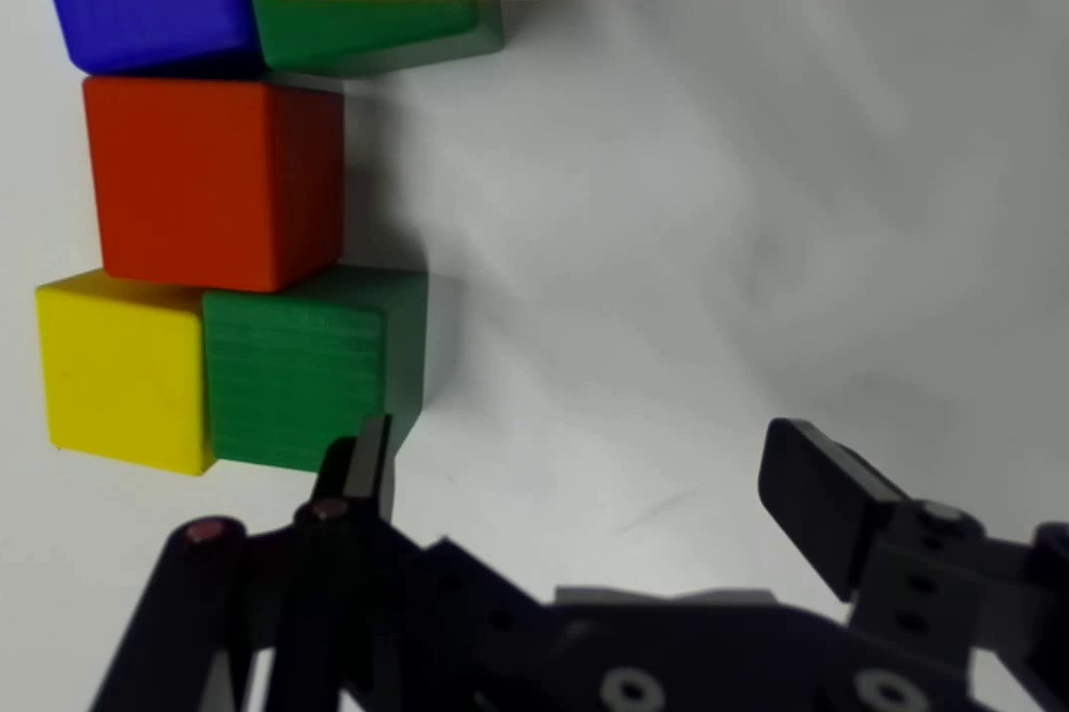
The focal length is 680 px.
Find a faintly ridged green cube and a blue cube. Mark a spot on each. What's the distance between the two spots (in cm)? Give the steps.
Faintly ridged green cube: pixel (315, 347), depth ~ 17.5 cm
Blue cube: pixel (156, 38), depth ~ 15.8 cm
Difference in the image plane ~ 8.0 cm
Depth difference = 17.5 - 15.8 = 1.7 cm
Distance = sqrt(difference in the image plane**2 + depth difference**2) = sqrt(8.0**2 + 1.7**2) = 8.2 cm
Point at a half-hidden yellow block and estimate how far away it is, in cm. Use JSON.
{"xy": [121, 324], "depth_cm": 18.5}
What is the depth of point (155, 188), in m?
0.170
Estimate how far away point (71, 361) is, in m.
0.191
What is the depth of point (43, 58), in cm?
21.8
